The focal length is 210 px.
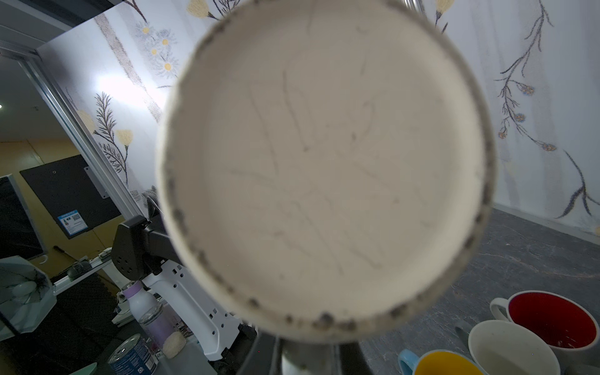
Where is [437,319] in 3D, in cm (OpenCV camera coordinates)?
(26.4, 26.7, 43.1)

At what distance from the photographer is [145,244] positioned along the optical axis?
0.321 meters

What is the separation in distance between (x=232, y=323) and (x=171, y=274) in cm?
15.0

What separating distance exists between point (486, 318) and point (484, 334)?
14.3cm

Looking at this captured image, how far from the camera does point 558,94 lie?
42.0cm

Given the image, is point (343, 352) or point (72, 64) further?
point (72, 64)

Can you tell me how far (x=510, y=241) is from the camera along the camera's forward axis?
51.0cm

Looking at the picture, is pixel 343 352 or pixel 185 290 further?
pixel 185 290

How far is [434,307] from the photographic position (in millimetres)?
453

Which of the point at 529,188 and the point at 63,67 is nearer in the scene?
the point at 529,188

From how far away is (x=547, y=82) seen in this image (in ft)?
1.397

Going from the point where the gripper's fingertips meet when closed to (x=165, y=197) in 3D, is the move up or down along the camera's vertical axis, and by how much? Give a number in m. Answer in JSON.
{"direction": "up", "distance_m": 0.046}

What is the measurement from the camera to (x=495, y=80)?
0.520 meters

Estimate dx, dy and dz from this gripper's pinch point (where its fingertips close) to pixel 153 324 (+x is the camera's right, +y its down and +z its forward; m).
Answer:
(-0.505, 0.396, 0.603)

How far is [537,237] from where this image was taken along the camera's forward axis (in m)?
0.485

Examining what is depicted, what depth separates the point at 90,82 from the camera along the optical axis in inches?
23.85

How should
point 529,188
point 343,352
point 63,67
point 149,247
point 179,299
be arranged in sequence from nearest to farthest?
point 343,352, point 149,247, point 179,299, point 529,188, point 63,67

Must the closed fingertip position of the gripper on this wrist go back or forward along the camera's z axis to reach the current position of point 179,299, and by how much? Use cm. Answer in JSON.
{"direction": "forward", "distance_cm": 27.1}

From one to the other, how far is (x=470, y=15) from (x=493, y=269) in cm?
55.8

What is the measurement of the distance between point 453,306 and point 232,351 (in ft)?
1.478

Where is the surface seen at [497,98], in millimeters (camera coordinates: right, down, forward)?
(479, -193, 534)

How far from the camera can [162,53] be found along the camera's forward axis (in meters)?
0.615

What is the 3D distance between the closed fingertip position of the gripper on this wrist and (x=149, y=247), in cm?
33.3

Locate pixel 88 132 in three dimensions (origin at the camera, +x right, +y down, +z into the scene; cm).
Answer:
(-64.9, -13.0, 62.6)

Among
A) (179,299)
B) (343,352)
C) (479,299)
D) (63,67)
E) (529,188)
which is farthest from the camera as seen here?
(63,67)

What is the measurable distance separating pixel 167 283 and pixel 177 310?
0.178ft

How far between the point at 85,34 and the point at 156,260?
26.06 inches
